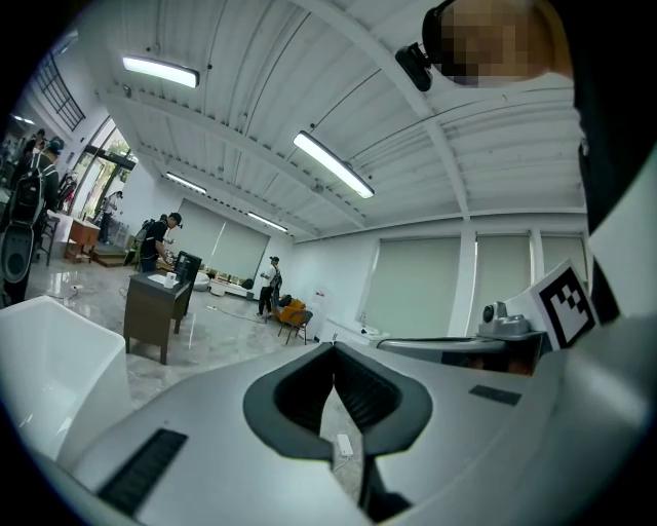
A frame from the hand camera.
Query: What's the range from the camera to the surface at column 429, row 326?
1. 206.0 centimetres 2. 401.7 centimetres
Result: 1. 206.0 centimetres
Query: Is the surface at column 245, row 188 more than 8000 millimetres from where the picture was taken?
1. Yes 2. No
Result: 2. No
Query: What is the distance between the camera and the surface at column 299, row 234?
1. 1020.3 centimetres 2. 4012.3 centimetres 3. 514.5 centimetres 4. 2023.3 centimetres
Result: 3. 514.5 centimetres
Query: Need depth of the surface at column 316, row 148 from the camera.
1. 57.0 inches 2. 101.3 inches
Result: 1. 57.0 inches
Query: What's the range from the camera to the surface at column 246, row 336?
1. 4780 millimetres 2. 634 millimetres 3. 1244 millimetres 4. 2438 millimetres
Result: 4. 2438 millimetres
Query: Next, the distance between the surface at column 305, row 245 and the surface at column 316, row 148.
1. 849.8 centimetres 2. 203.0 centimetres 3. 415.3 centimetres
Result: 3. 415.3 centimetres
